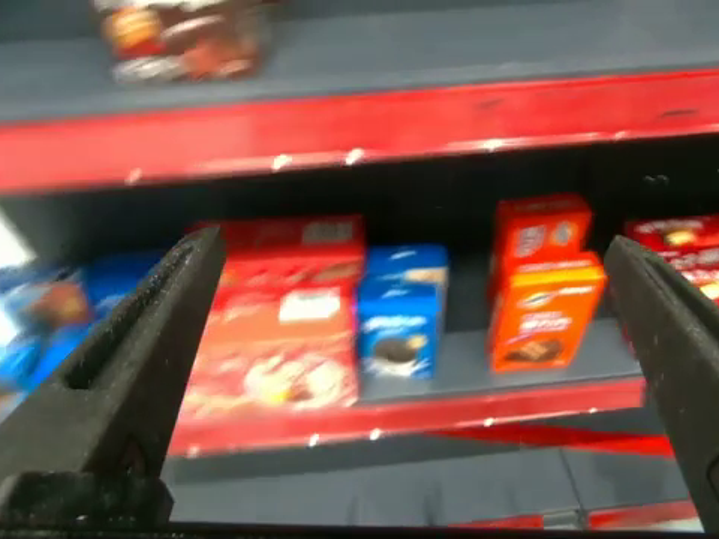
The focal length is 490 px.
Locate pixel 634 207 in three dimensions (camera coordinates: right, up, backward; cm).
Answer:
(42.0, 9.5, -73.9)

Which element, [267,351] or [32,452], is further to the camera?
[267,351]

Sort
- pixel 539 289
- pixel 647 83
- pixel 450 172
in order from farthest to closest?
pixel 450 172 > pixel 539 289 > pixel 647 83

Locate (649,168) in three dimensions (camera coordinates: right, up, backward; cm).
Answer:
(41.6, 14.5, -69.3)

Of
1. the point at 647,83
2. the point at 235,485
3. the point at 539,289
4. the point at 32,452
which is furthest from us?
the point at 235,485

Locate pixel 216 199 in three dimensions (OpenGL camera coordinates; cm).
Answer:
(-20.5, 9.9, -71.2)

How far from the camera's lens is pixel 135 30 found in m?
0.310

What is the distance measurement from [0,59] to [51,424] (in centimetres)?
43.3

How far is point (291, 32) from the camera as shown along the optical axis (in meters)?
0.386

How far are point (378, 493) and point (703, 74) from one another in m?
0.821

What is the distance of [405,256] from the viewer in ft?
1.970

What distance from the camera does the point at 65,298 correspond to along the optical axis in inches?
26.56

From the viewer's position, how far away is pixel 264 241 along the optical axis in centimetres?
61.7

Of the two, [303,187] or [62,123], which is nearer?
[62,123]

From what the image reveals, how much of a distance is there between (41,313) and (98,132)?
493mm

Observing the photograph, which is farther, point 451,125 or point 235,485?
point 235,485

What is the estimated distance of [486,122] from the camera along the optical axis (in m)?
0.310

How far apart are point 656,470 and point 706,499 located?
1.016m

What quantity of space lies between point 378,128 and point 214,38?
11.5cm

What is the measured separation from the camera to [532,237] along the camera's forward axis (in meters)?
0.583

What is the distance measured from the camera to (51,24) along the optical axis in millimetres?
433

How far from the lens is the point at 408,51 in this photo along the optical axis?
0.338 metres

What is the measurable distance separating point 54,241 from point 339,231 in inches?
18.02
